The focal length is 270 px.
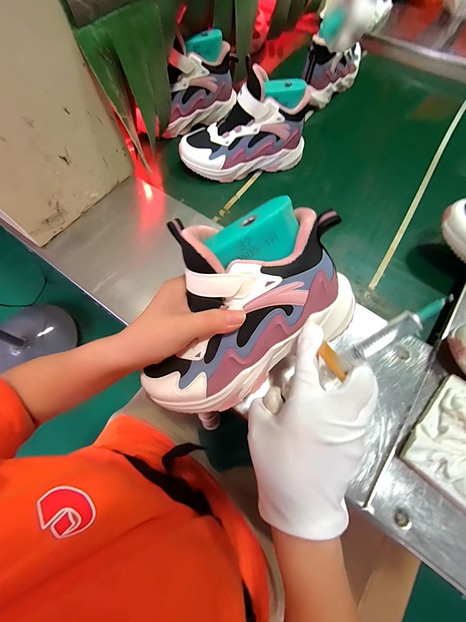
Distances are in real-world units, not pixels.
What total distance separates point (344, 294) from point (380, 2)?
39.47 inches

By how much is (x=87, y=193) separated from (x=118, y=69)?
19.5 centimetres

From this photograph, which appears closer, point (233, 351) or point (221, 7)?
point (233, 351)

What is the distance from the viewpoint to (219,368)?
0.268 metres

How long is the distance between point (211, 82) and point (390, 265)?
0.531 metres

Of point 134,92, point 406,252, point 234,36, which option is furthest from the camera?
point 234,36

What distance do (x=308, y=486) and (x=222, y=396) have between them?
0.110m

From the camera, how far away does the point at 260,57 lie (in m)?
0.785

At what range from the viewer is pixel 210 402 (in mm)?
279

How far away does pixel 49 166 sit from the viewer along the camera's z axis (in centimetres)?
40.5

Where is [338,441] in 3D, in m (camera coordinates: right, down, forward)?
(0.082, 0.102, 0.207)

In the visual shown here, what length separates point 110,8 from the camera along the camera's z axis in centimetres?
36.6

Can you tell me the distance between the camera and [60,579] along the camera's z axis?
0.168m

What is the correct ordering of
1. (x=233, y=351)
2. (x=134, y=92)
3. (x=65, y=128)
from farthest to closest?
(x=134, y=92), (x=65, y=128), (x=233, y=351)

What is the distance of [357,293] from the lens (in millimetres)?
461

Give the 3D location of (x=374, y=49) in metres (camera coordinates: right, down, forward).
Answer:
(0.406, -0.749, 0.760)

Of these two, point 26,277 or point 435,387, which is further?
point 26,277

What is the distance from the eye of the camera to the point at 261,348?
0.869 feet

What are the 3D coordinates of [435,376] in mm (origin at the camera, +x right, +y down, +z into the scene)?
(276, 90, 362)

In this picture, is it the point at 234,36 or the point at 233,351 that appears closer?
the point at 233,351

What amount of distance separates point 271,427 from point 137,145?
516 millimetres

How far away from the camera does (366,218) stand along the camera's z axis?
513 millimetres

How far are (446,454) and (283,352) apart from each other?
22.9 cm
